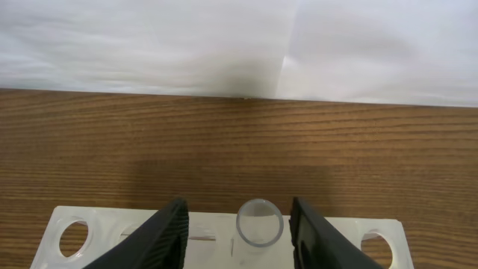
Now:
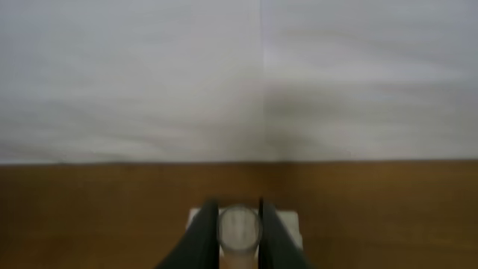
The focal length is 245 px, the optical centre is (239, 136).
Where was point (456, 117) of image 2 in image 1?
out of view
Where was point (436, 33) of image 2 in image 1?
out of view
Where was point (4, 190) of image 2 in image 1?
out of view
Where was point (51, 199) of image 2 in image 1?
out of view
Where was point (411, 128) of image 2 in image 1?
out of view
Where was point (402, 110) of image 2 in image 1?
out of view
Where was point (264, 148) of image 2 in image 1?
[270, 88]
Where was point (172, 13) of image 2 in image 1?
out of view
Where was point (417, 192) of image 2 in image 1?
out of view
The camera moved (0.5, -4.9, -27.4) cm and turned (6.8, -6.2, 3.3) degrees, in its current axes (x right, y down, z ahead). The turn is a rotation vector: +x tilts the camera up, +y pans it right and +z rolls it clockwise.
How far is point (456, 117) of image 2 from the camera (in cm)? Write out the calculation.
Same point in image 1: out of view, so can't triangulate
Estimated depth ≈ 41.8 cm
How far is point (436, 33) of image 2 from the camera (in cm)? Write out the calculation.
Same point in image 1: out of view, so can't triangulate
Estimated depth ≈ 29.9 cm
